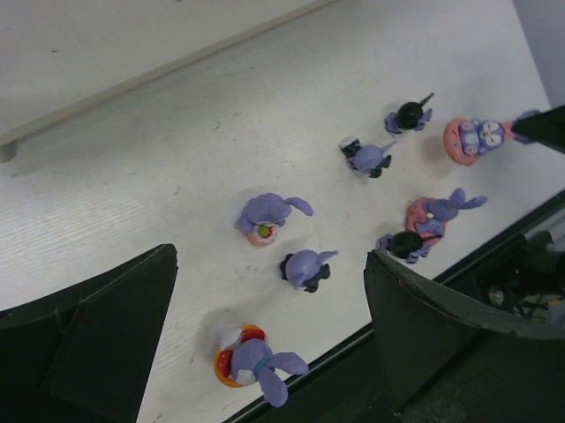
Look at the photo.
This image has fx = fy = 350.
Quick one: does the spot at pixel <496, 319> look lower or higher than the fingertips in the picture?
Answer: lower
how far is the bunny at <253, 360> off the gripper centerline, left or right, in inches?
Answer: 0.6 inches left
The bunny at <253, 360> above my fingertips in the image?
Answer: no
